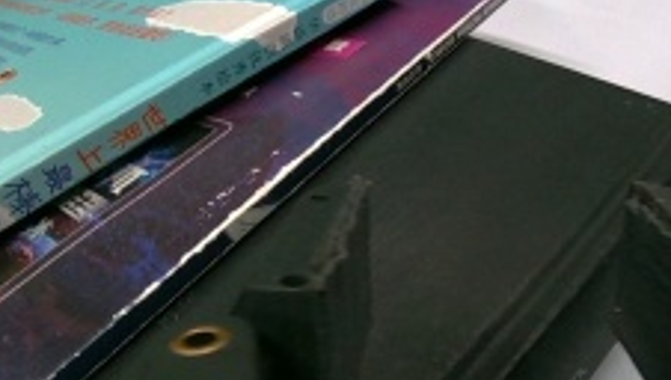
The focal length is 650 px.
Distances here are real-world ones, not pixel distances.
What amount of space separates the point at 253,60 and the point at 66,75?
57 millimetres

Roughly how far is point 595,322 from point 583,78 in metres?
0.078

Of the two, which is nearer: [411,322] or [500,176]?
[411,322]

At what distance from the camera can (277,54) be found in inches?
7.33

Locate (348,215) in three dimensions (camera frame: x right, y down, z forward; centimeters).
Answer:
(0.2, 0.4, 9.2)

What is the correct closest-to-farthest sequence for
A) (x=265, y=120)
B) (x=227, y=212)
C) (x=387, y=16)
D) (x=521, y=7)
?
(x=227, y=212)
(x=265, y=120)
(x=387, y=16)
(x=521, y=7)

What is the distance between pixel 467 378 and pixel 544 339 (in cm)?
1.8

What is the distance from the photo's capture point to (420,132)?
17.3 centimetres

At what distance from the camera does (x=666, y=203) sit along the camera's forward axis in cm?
8.5

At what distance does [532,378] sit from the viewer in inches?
4.69

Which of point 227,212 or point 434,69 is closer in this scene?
point 227,212

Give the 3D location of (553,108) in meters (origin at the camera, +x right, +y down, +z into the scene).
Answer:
(0.059, -0.022, 0.170)

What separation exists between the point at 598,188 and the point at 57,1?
0.776 ft

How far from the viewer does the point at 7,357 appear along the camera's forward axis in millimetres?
133

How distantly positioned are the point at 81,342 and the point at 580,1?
0.249 m

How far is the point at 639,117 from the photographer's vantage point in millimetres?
161

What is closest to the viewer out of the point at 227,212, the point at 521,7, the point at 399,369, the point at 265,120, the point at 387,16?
the point at 399,369

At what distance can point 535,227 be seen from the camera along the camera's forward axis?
0.462ft

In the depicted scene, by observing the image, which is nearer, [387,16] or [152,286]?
[152,286]

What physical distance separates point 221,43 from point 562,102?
3.73 inches

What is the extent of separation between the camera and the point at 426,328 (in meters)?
0.127

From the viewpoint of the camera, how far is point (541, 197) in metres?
0.147

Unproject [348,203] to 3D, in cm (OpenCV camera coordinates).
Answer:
(0.2, 0.2, 9.5)
